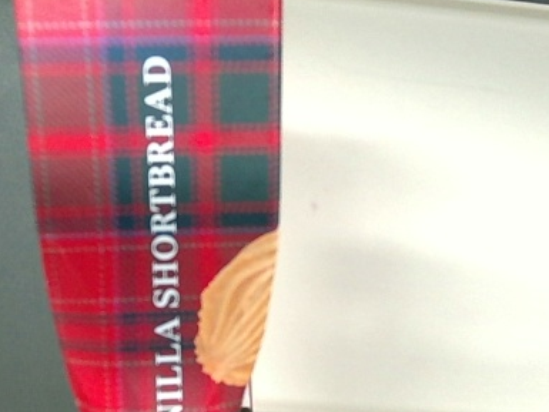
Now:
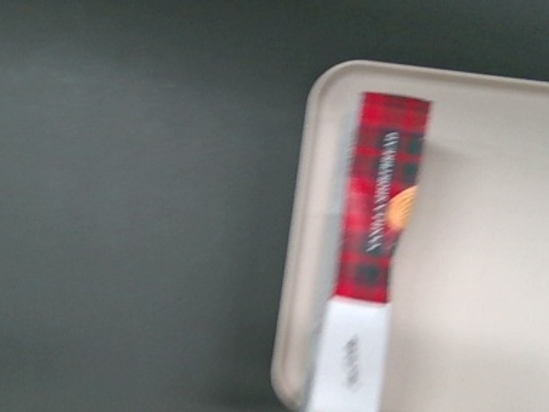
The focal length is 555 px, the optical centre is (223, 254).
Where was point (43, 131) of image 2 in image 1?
out of view
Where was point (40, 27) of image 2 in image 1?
out of view
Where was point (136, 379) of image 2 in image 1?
[26, 383]
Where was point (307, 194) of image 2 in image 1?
hidden
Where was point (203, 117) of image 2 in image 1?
hidden
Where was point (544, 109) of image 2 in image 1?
[506, 34]
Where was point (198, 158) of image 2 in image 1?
hidden
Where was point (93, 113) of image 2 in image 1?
out of view
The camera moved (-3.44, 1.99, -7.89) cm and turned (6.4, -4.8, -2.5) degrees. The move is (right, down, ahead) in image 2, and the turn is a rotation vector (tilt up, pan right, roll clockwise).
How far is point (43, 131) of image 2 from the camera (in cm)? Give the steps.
Same point in image 1: out of view, so can't triangulate
Depth: about 42.9 cm
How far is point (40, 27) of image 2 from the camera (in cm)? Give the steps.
Same point in image 1: out of view, so can't triangulate
Depth: about 42.4 cm
